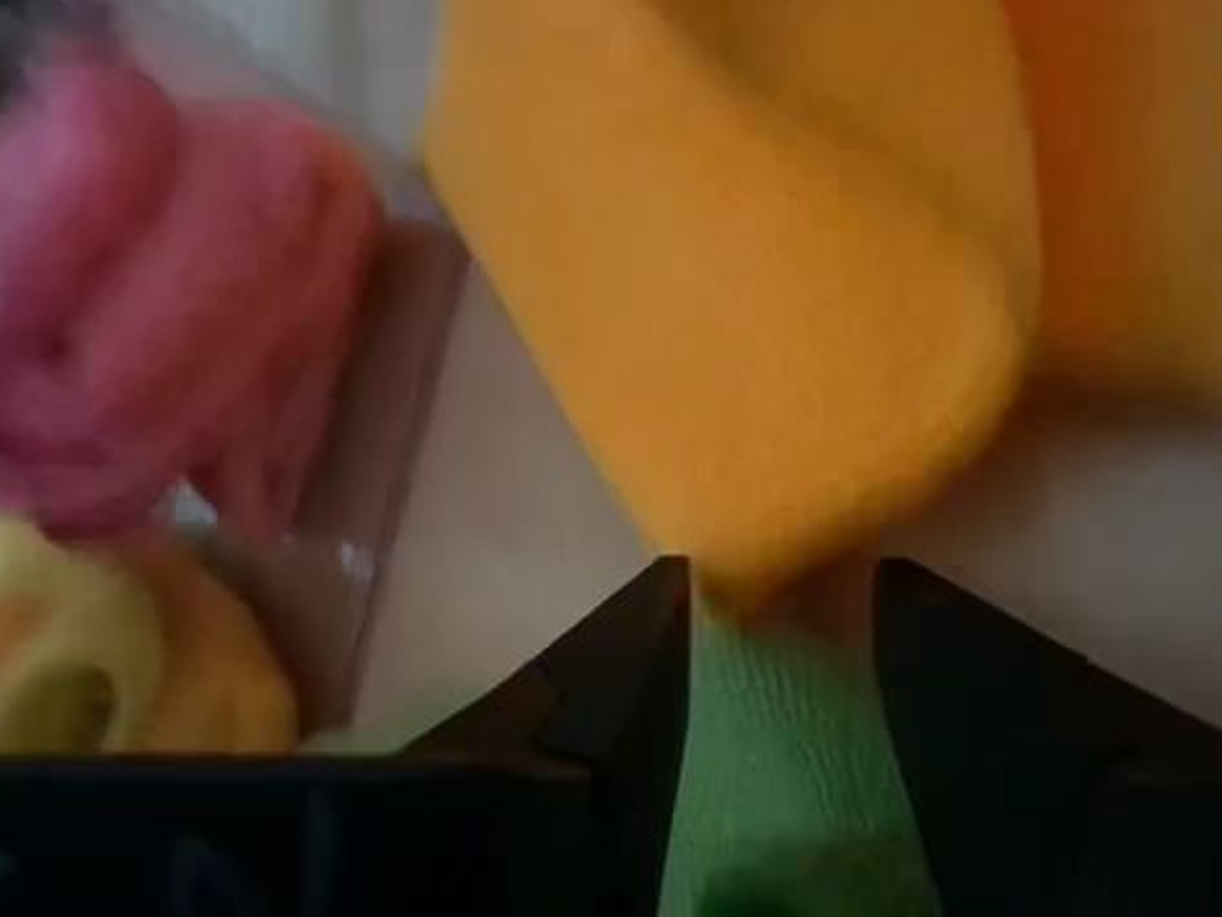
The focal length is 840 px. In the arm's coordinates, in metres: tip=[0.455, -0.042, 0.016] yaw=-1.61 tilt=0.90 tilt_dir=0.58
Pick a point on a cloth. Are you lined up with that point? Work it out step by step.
Cloth: pixel (700, 169)
Going straight down, the gripper lands at: (797, 603)
Error right in the image ≈ 0.001 m
Error up in the image ≈ 0.054 m
Image right, in the arm's axes = (cos(yaw), sin(yaw)) = (cos(-1.61), sin(-1.61)) = (-0.039, -0.999)
Image up, in the arm's axes = (-sin(yaw), cos(yaw)) = (0.999, -0.039)
Move = error right * image right + error up * image up = 0.001 * (-0.039, -0.999) + 0.054 * (0.999, -0.039) = (0.054, -0.003) m
Goal = tip + move = (0.455, -0.042) + (0.054, -0.003) = (0.509, -0.045) m
Length of the move = sqrt(0.054^2 + (-0.003)^2) = 0.054 m
Lined up (within 0.02 m)? 0.054 >= 0.02, so no
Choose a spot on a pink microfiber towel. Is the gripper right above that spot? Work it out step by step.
Pink microfiber towel: pixel (125, 278)
Going straight down, the gripper lands at: (797, 603)
Error right in the image ≈ -0.108 m
Error up in the image ≈ 0.063 m
Image right, in the arm's axes = (cos(yaw), sin(yaw)) = (cos(-1.61), sin(-1.61)) = (-0.039, -0.999)
Image up, in the arm's axes = (-sin(yaw), cos(yaw)) = (0.999, -0.039)
Move = error right * image right + error up * image up = -0.108 * (-0.039, -0.999) + 0.063 * (0.999, -0.039) = (0.067, 0.105) m
Goal = tip + move = (0.455, -0.042) + (0.067, 0.105) = (0.522, 0.063) m
Length of the move = sqrt(0.067^2 + 0.105^2) = 0.125 m
Lined up (within 0.02 m)? 0.125 >= 0.02, so no
